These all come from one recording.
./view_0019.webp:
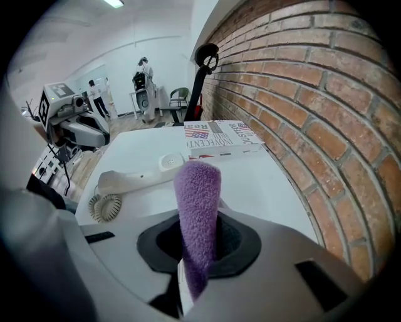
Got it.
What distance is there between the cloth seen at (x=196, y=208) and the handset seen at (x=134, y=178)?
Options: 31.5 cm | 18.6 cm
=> 18.6 cm
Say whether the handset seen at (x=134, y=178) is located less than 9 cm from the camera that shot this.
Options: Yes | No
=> No
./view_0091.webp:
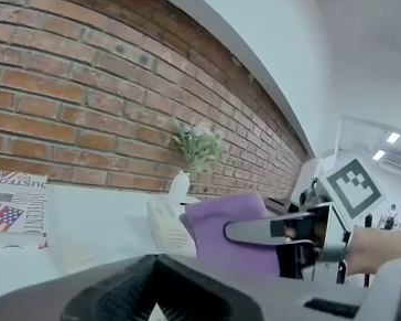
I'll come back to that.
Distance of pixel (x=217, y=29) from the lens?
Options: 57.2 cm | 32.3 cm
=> 57.2 cm
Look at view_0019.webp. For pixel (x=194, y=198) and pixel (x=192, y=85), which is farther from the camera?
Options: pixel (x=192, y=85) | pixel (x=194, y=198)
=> pixel (x=192, y=85)
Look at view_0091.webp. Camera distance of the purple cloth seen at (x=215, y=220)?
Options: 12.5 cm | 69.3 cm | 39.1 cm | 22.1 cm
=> 22.1 cm
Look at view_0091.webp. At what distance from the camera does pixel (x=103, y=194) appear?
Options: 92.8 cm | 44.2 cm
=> 44.2 cm
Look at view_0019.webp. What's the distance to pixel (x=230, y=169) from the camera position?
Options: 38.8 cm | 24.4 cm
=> 24.4 cm
